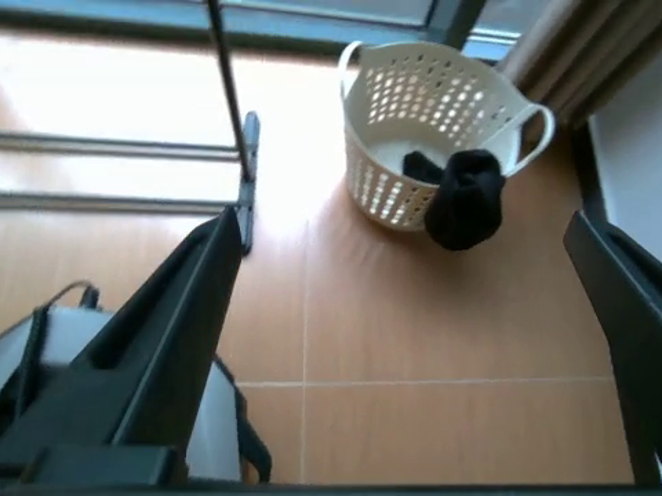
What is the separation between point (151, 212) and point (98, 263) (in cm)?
17.0

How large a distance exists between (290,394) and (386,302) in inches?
12.99

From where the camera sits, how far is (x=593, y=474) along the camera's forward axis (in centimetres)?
107.6

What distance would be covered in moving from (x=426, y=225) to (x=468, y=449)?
22.36 inches

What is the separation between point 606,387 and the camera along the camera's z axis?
3.762ft

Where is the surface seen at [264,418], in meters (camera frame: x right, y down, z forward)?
(-0.152, 0.396, 1.053)

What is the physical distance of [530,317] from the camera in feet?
3.877

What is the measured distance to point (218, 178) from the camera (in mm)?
1211

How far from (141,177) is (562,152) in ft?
4.011

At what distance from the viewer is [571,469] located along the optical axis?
42.52 inches

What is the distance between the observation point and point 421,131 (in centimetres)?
125.3

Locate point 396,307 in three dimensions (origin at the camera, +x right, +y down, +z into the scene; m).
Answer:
(0.173, 0.156, 1.156)

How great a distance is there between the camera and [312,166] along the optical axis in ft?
4.102

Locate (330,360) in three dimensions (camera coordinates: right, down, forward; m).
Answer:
(0.001, 0.277, 1.106)

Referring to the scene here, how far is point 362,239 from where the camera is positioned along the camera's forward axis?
1198mm

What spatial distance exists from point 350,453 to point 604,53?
1107mm

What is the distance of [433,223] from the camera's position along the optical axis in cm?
98.4

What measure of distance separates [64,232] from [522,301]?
3.892 feet
